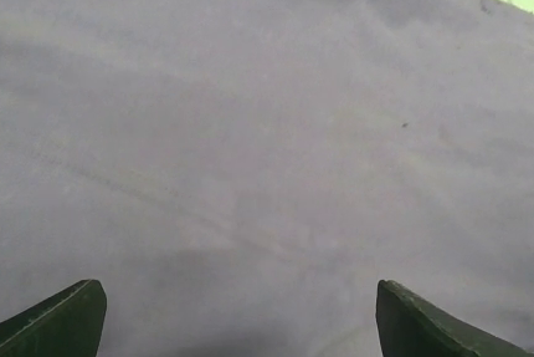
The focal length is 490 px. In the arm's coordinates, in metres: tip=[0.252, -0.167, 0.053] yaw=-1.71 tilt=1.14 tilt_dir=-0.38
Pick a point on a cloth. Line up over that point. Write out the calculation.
Cloth: pixel (236, 121)
Going straight down, the gripper lands at: (189, 299)
Gap right in the picture ≈ 0.018 m
Gap up in the picture ≈ 0.077 m
Picture right, in the arm's axes = (cos(yaw), sin(yaw)) = (cos(-1.71), sin(-1.71)) = (-0.139, -0.990)
Picture up, in the arm's axes = (-sin(yaw), cos(yaw)) = (0.990, -0.139)
Move = gap right × picture right + gap up × picture up = 0.018 × (-0.139, -0.990) + 0.077 × (0.990, -0.139) = (0.074, -0.029) m
Goal = tip + move = (0.252, -0.167) + (0.074, -0.029) = (0.326, -0.196) m
Length of the move = √(0.074² + (-0.029)²) = 0.079 m
Already lined up (within 0.02 m)? 0.079 ≥ 0.02, so no
